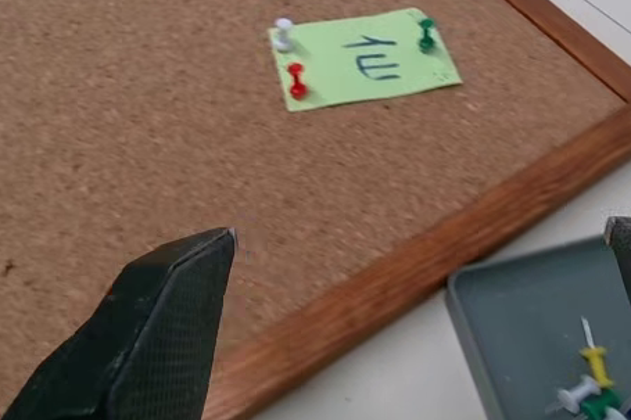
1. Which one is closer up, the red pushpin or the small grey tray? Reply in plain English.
Weighing the red pushpin against the small grey tray for camera distance, the nearer is the small grey tray.
